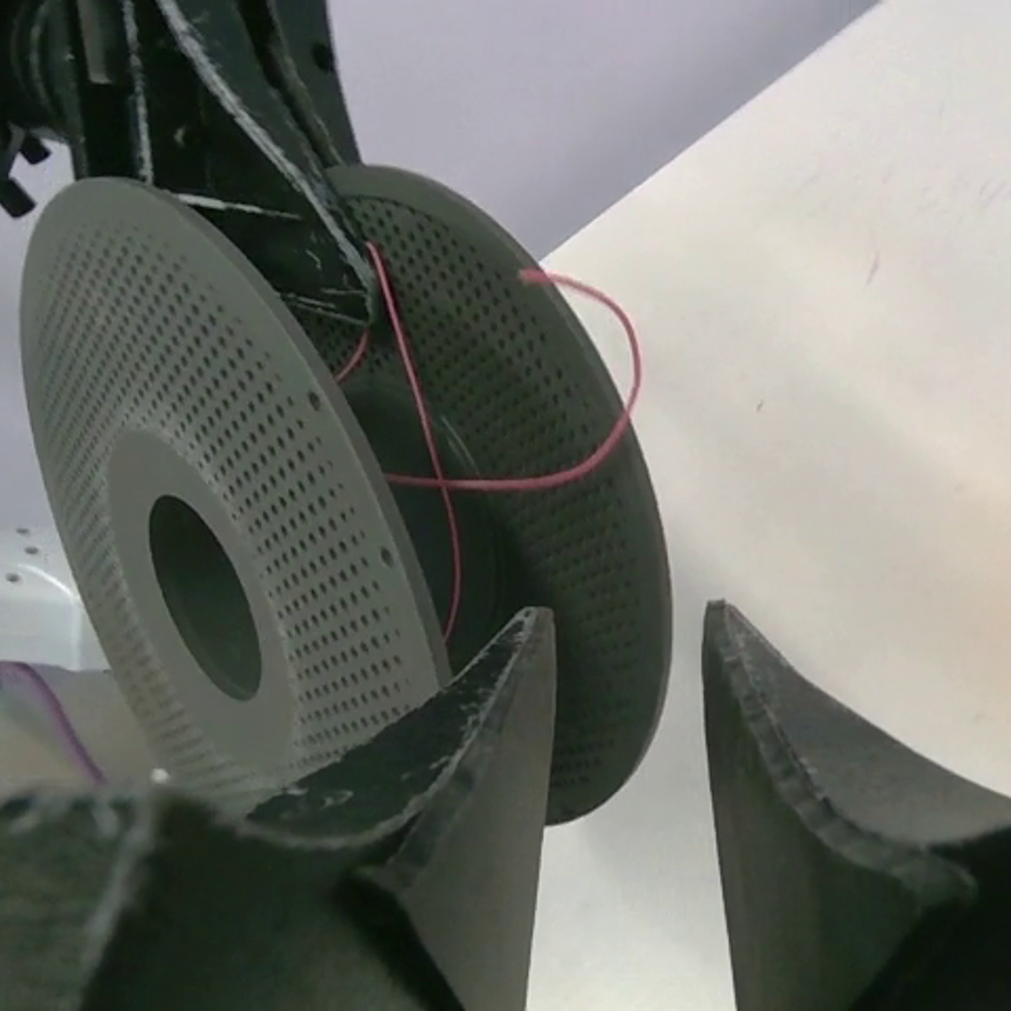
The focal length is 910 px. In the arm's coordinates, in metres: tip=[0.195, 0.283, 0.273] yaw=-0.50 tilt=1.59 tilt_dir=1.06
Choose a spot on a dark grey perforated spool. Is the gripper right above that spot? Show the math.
Dark grey perforated spool: pixel (270, 647)
Where the gripper would land: (920, 987)
Offset right in the image ≈ -0.096 m
Offset up in the image ≈ 0.027 m
Image right, in the arm's axes = (cos(yaw), sin(yaw)) = (cos(-0.50), sin(-0.50)) = (0.878, -0.479)
Image up, in the arm's axes = (-sin(yaw), cos(yaw)) = (0.479, 0.878)
Move = offset right × image right + offset up × image up = -0.096 × (0.878, -0.479) + 0.027 × (0.479, 0.878) = (-0.071, 0.070) m
Target = tip + move = (0.195, 0.283) + (-0.071, 0.070) = (0.124, 0.353) m
Length of the move = √((-0.071)² + 0.070²) = 0.100 m
Lined up (within 0.02 m)? 0.100 ≥ 0.02, so no
